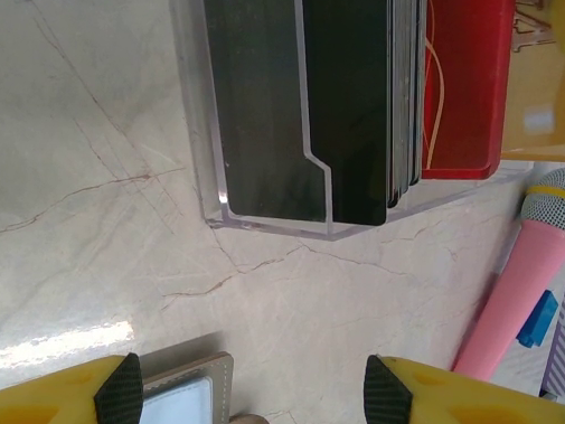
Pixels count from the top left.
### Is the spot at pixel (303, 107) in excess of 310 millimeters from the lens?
no

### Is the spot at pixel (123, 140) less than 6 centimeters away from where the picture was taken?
no

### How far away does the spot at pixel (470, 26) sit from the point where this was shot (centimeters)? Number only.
13.2

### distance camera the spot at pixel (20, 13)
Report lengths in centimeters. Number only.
10.8

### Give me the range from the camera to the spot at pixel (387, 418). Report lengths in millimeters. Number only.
81

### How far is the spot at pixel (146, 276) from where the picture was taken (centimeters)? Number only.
14.9

